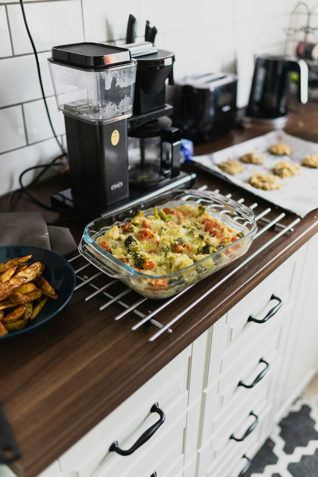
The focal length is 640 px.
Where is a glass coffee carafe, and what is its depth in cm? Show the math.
Position in the image: (154, 153)
Edge pixels: (143, 187), (165, 116)
Size in pixels = √((165 − 143)² + (187 − 116)²) = 74 px
Physical size ≈ 16.4 cm
Distance = focal length × physical size / size in pixels = 640 × 16.4 / 74 = 141.8 cm
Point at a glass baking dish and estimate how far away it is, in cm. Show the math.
Position in the image: (181, 274)
Edge pixels: (88, 260), (256, 224)
Size in pixels = √((256 − 88)² + (260 − 224)²) = 172 px
Physical size ≈ 30.7 cm
Distance = focal length × physical size / size in pixels = 640 × 30.7 / 172 = 114.2 cm
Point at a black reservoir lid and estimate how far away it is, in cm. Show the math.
Position in the image: (90, 55)
Edge pixels: (52, 53), (130, 56)
Size in pixels = √((130 − 52)² + (56 − 53)²) = 78 px
Physical size ≈ 14.4 cm
Distance = focal length × physical size / size in pixels = 640 × 14.4 / 78 = 118.2 cm
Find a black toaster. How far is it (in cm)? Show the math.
Position in the image: (205, 106)
Edge pixels: (185, 138), (224, 73)
Size in pixels = √((224 − 185)² + (138 − 73)²) = 76 px
Physical size ≈ 20.3 cm
Distance = focal length × physical size / size in pixels = 640 × 20.3 / 76 = 170.9 cm
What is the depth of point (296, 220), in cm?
136.1
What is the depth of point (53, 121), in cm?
147.1
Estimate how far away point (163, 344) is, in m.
1.047
